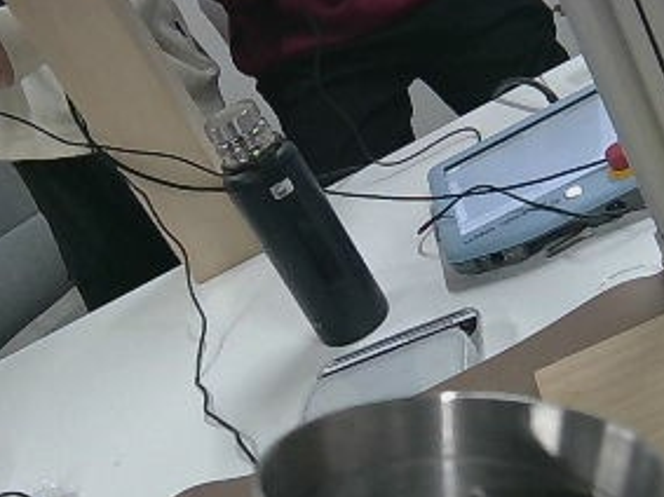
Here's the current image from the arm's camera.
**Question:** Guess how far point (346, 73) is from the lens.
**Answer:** Approximately 164.3cm.

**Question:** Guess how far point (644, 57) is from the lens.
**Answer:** Approximately 54.2cm.

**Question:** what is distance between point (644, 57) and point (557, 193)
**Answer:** Approximately 40.4cm.

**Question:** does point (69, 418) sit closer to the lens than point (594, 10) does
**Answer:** No.

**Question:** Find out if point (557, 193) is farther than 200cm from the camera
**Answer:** No.

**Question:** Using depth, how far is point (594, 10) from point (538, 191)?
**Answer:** Approximately 44.1cm.

